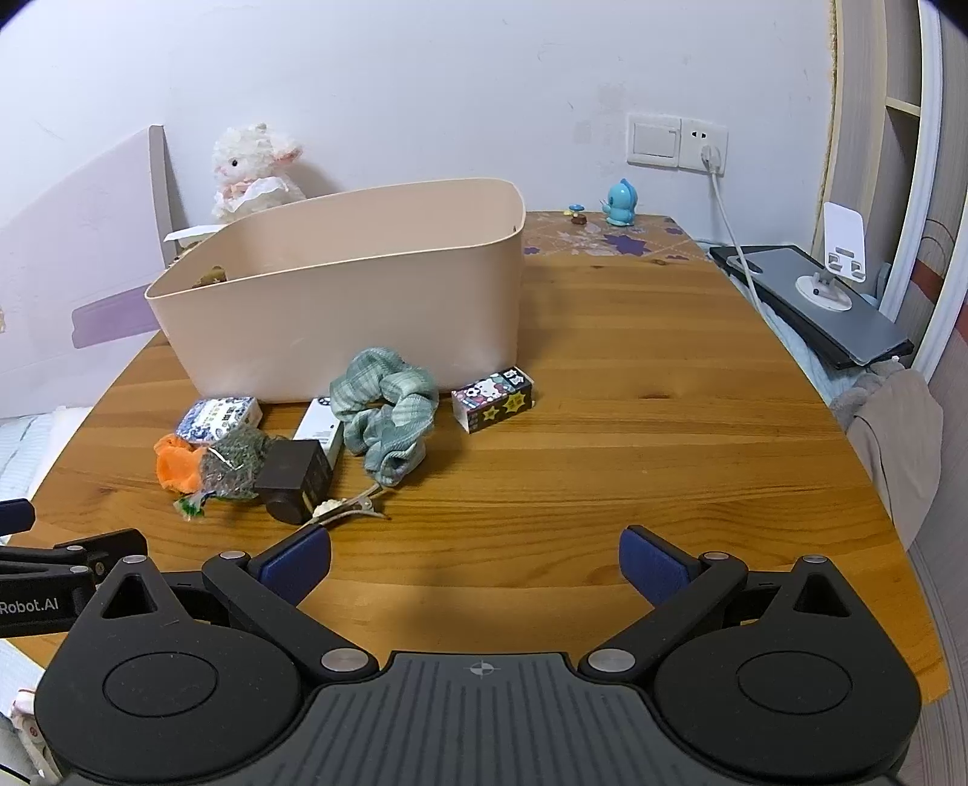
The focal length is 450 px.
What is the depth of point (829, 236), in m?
0.437
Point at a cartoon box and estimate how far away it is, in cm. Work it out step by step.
Pixel: (494, 399)
Endpoints: (454, 416), (533, 382)
Size in pixels = √((533 - 454)² + (416 - 382)²) = 86 px
True size ≈ 5.8 cm
Depth = focal length · true size / size in pixels = 450 · 5.8 / 86 = 30.3 cm
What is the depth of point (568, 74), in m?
0.508
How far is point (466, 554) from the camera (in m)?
0.233
